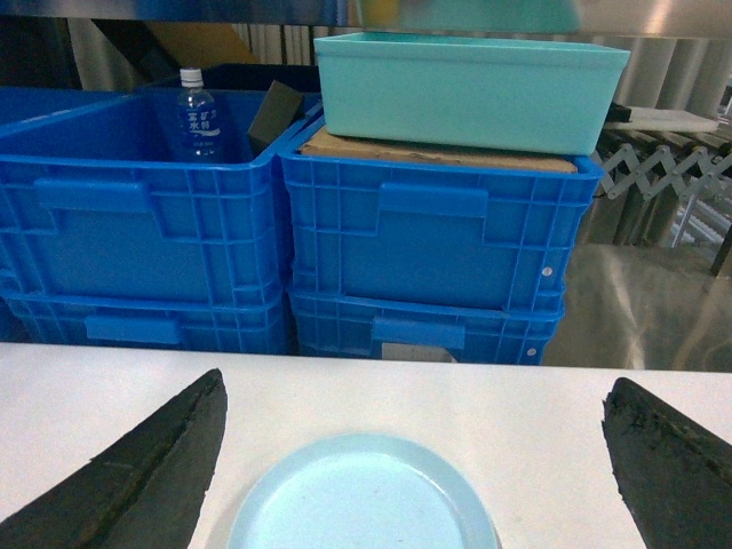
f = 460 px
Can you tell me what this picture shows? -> A pale, round dish sits on a white table between two dark gripper fingers, with blue plastic crates, a teal tub and a bottle behind it.
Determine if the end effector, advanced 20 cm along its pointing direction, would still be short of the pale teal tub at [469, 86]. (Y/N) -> Y
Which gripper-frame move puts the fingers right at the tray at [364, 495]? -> left 1.9 cm, down 25.0 cm, forward 14.9 cm
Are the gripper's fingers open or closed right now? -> The gripper is open, with its two fingers wide apart.
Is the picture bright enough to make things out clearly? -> Yes, it's well lit, with the white table looking especially bright.
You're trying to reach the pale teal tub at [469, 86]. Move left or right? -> right
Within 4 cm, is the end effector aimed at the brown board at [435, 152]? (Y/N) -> N
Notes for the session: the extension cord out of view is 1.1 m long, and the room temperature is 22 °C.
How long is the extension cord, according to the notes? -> 1.1 m
